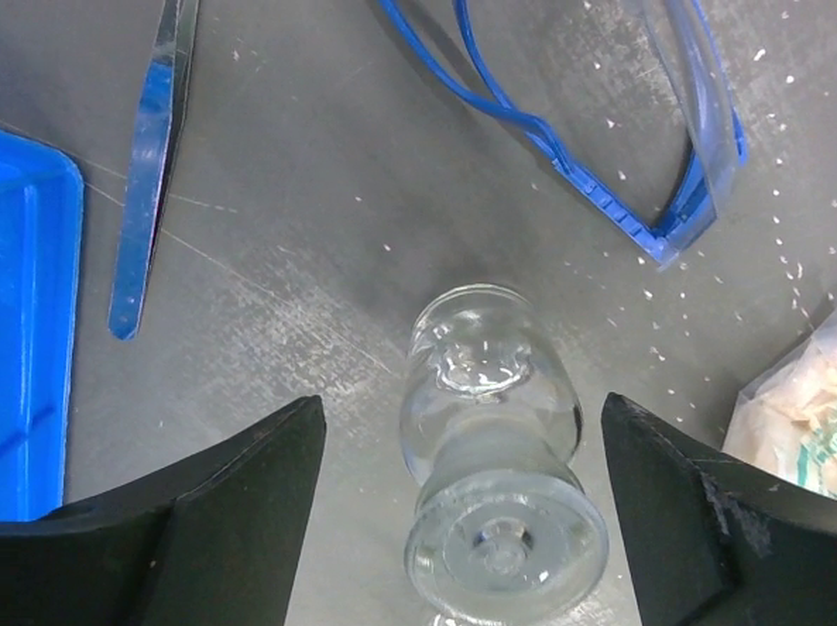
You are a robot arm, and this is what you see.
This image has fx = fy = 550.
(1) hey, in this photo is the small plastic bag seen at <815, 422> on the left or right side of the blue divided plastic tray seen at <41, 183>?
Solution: right
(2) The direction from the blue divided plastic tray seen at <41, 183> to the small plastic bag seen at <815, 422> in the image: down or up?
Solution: down
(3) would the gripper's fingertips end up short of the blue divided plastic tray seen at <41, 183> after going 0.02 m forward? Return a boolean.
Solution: true
